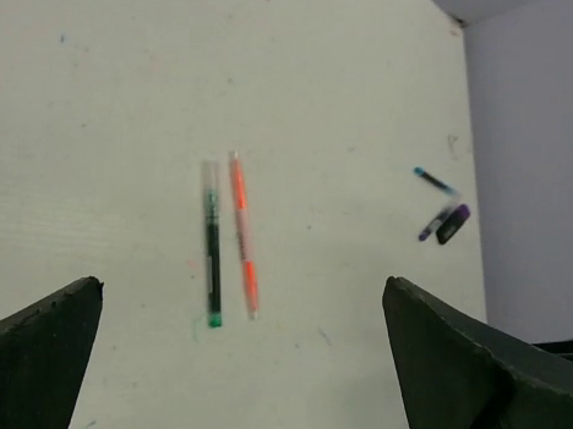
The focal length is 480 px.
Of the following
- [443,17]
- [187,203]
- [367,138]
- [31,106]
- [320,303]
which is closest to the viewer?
[31,106]

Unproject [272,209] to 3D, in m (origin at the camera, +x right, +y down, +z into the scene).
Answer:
(-0.014, -0.005, 0.470)

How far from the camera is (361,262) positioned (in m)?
0.57

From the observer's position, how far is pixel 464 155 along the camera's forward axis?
0.85 metres

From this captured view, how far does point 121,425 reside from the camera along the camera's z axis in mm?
331

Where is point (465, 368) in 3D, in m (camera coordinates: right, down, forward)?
(0.034, 0.029, 0.092)

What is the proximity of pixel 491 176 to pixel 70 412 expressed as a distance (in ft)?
2.93

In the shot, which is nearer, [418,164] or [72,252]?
[72,252]

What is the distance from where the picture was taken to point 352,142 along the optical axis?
1.931ft

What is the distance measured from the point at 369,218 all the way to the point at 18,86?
1.347 ft

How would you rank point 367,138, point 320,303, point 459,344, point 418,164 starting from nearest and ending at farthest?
point 459,344
point 320,303
point 367,138
point 418,164

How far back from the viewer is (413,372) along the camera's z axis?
12.2 cm

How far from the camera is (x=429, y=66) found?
78.8 centimetres

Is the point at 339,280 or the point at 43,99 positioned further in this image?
the point at 339,280

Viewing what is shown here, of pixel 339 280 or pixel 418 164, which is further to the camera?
pixel 418 164

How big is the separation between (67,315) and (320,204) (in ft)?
1.37

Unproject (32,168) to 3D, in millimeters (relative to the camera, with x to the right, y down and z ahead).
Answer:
(-167, -31, 308)

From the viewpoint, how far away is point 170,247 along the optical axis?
379 mm

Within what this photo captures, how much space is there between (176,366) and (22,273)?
136 mm

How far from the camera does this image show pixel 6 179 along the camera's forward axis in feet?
0.97

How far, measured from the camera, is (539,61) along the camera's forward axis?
34.29 inches

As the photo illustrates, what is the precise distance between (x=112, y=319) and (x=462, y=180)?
2.169ft

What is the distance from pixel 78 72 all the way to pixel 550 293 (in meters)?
0.79
